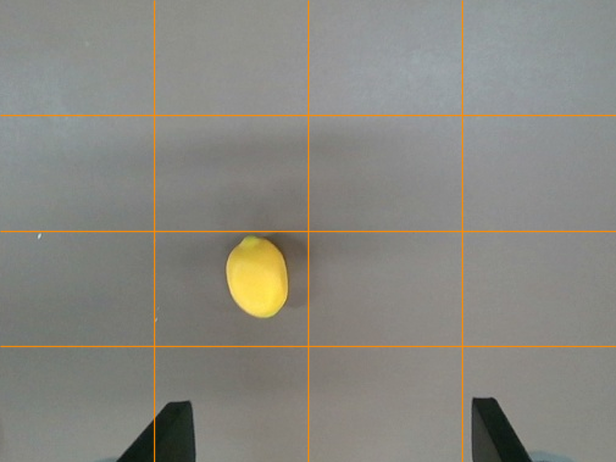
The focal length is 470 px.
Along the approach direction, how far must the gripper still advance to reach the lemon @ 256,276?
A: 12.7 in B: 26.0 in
A: 12.7 in
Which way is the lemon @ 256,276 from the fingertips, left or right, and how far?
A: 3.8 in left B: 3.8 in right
A: 3.8 in left
